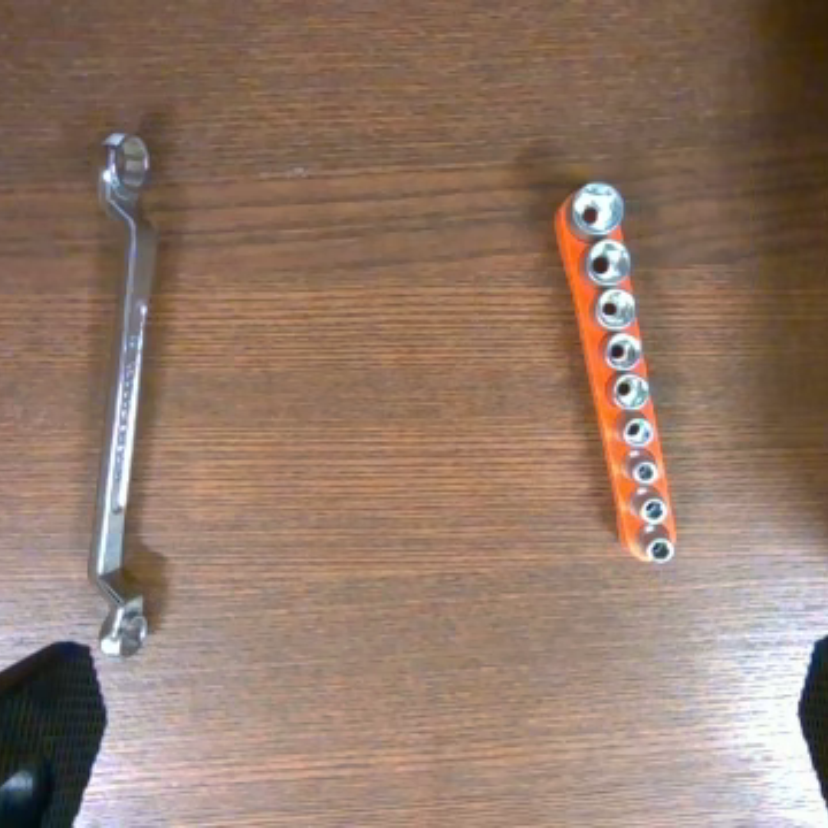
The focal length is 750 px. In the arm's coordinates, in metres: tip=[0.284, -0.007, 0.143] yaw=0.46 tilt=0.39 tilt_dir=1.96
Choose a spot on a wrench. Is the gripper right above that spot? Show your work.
Wrench: at (125, 169)
Going straight down, the gripper lands at: (440, 487)
Error right in the picture ≈ -0.098 m
Error up in the picture ≈ 0.099 m
Picture right, in the arm's axes = (cos(yaw), sin(yaw)) = (cos(0.46), sin(0.46)) = (0.896, 0.444)
Picture up, in the arm's axes = (-sin(yaw), cos(yaw)) = (-0.444, 0.896)
Move = error right * picture right + error up * picture up = -0.098 * (0.896, 0.444) + 0.099 * (-0.444, 0.896) = (-0.132, 0.045) m
Target = tip + move = (0.284, -0.007) + (-0.132, 0.045) = (0.152, 0.038) m
Length of the move = sqrt((-0.132)^2 + 0.045^2) = 0.139 m
Lined up (within 0.02 m)? 0.139 >= 0.02, so no
